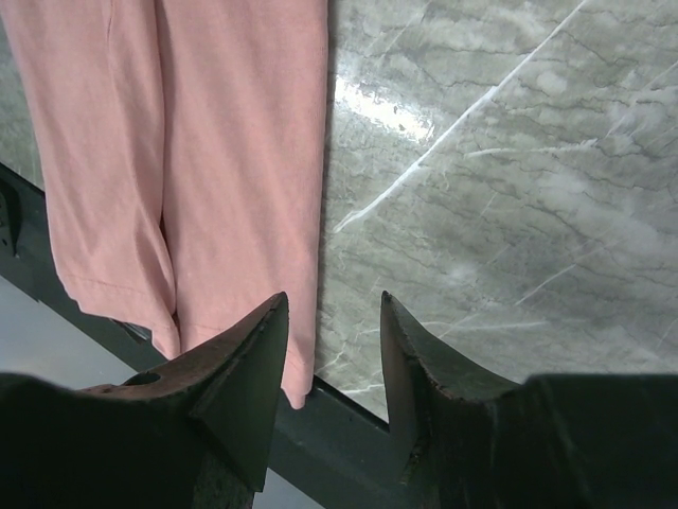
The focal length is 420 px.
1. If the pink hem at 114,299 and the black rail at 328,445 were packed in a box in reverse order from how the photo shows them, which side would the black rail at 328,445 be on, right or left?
Left.
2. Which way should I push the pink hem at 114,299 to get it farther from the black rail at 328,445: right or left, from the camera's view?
Left.
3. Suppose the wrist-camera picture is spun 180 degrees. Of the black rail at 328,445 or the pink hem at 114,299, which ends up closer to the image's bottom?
The pink hem.
